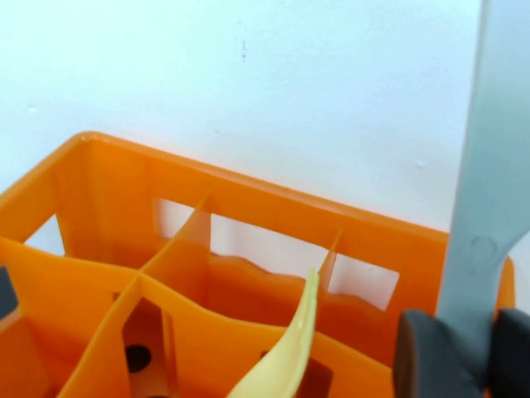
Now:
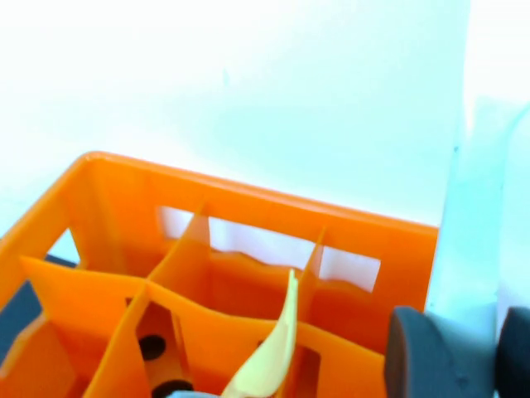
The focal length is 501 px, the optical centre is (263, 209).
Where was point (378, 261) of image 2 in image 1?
[397, 274]
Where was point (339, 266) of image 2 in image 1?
[350, 279]
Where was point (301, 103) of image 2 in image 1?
[326, 88]
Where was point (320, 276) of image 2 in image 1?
[329, 289]
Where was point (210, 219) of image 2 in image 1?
[212, 216]
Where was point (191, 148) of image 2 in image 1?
[198, 136]
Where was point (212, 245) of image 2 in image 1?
[211, 247]
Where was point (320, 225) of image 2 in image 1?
[336, 228]
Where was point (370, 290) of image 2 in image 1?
[384, 308]
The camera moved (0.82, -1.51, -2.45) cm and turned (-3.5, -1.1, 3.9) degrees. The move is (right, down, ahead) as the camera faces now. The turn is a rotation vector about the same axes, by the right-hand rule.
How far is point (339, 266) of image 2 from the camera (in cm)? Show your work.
Match in image 1: (350, 279)
Lens distortion: small
Corrected for the turn = (350, 279) rotated by (3.5, 1.1, -3.9) degrees = (363, 242)
Shift in x = 363 - 339 = 24 px
Pixels from centre = 363 - 263 = 100 px
Depth = (focal length * move right - pixels from centre * move ahead) / shift = (501 * 0.82 - 100 * (-2.45)) / 24 = (410.82 - (-245)) / 24 = 655.82 / 24 = 27.3 cm
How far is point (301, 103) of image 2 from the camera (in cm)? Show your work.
Match in image 1: (326, 88)
Lens distortion: small
Corrected for the turn = (326, 88) rotated by (3.5, 1.1, -3.9) degrees = (327, 50)
Shift in y = 50 - 103 = -53 px
Pixels from centre = 50 - 209 = -159 px
Depth = (focal length * move down - pixels from centre * move ahead) / shift = (501 * (-1.51) - (-159) * (-2.45)) / (-53) = (-756.51 - 389.55) / (-53) = -1146.06 / (-53) = 21.6 cm
